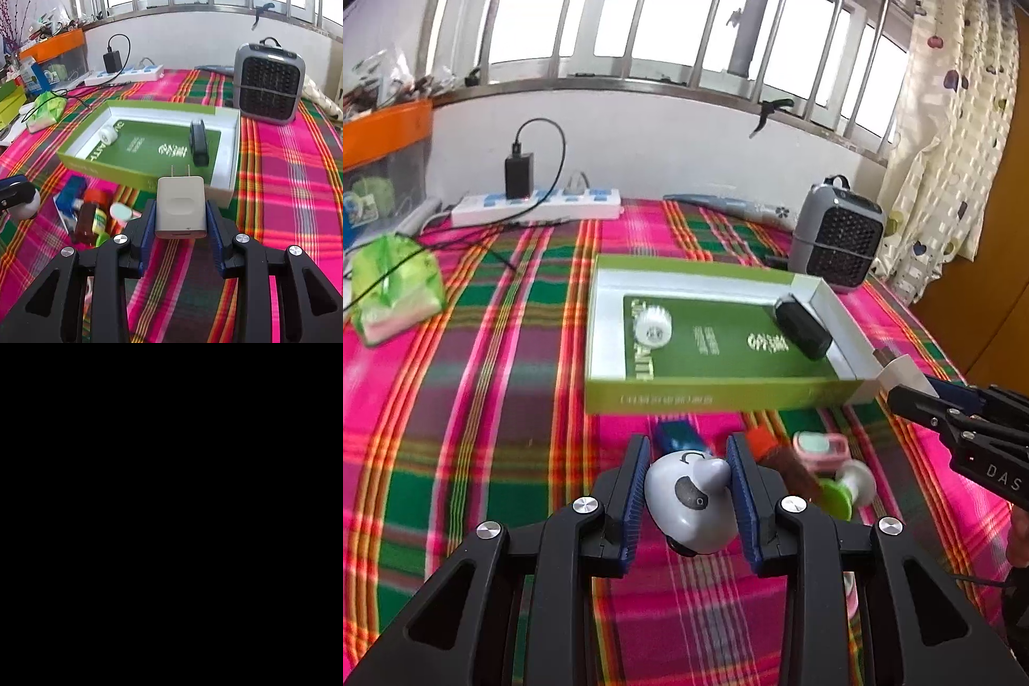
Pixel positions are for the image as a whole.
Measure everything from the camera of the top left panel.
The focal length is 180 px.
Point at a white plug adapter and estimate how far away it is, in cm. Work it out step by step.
Pixel: (180, 207)
Opposite edges: (156, 203), (205, 201)
Size in pixels = sqrt((205 - 156)^2 + (203 - 201)^2) = 49 px
Actual size: about 3.1 cm
Depth = focal length * actual size / size in pixels = 180 * 3.1 / 49 = 11.4 cm
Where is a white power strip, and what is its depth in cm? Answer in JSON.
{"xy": [125, 76], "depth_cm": 45.4}
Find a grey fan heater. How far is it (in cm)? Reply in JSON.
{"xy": [269, 83], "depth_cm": 23.2}
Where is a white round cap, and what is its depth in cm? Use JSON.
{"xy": [108, 136], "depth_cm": 25.1}
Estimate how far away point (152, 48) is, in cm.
58.0
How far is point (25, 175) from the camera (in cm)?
23.5
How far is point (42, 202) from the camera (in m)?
0.198
